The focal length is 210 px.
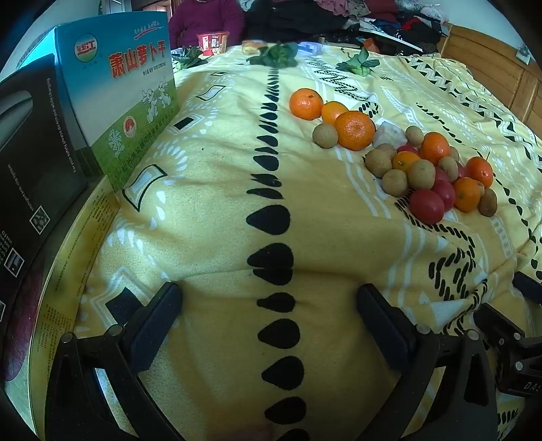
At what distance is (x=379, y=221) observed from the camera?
9.0 centimetres

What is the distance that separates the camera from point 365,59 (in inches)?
15.47

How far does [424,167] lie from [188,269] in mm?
171

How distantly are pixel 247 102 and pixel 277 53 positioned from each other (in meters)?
0.300

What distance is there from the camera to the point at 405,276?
0.287 ft

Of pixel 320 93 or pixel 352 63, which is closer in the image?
pixel 320 93

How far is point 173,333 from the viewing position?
74 millimetres

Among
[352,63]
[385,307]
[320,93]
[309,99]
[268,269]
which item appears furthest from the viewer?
[352,63]

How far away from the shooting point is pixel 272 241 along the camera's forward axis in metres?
0.089

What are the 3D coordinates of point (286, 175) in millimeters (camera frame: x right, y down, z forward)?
(11, -34, 137)

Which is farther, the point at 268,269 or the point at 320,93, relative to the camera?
the point at 320,93

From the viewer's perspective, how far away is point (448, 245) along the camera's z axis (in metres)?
0.086

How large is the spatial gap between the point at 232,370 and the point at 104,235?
0.378ft

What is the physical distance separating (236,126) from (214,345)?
0.171 metres

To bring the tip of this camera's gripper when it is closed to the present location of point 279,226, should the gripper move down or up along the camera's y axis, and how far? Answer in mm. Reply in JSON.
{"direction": "up", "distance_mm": 35}

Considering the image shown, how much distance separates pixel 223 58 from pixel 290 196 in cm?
66.5

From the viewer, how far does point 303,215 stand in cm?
9.1

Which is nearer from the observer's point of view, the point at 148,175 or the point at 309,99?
the point at 148,175

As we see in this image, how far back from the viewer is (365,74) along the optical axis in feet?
1.324

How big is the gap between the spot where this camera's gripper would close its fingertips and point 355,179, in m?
0.099

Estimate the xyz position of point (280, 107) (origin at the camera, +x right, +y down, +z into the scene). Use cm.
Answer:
(1.2, -13.8, 21.4)

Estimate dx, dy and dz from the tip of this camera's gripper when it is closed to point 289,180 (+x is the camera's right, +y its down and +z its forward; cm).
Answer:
(1.3, -6.5, 0.3)

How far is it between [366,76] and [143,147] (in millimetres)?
517

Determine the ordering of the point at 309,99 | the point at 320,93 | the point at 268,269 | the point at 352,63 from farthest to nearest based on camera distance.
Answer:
the point at 352,63, the point at 320,93, the point at 309,99, the point at 268,269

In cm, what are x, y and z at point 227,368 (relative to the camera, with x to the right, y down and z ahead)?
(-1.7, 5.5, 6.6)

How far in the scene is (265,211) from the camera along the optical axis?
93 millimetres

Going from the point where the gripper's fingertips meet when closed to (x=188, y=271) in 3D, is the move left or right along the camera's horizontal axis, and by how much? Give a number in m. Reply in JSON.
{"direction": "left", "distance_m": 0.038}
